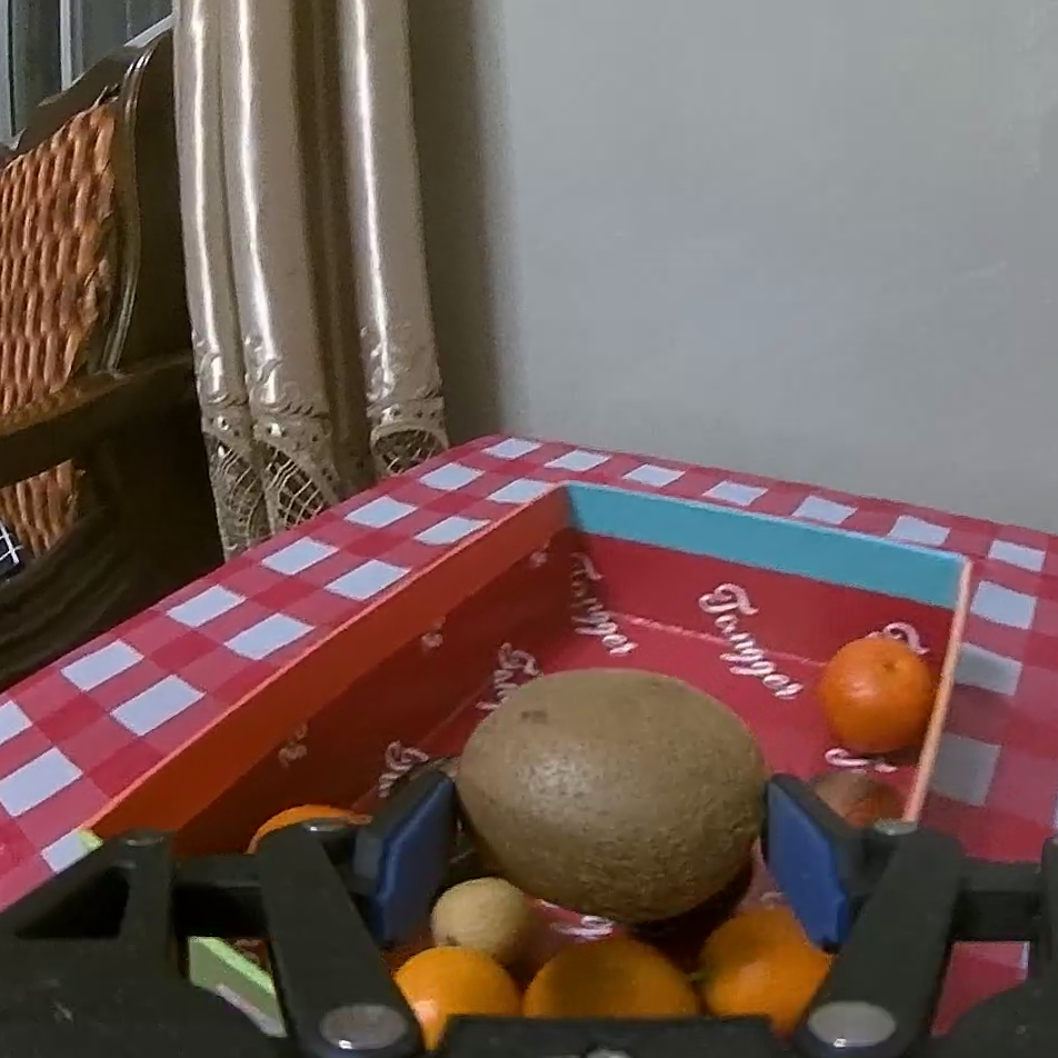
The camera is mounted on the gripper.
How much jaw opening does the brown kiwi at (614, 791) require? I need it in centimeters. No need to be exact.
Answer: 5 cm
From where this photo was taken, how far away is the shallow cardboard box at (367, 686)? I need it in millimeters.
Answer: 251 mm
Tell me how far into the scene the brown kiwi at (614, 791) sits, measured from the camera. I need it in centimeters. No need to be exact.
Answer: 12 cm
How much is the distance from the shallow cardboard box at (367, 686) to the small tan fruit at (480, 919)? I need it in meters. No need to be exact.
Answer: 0.10 m
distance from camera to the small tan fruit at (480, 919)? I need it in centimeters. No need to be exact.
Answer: 18 cm
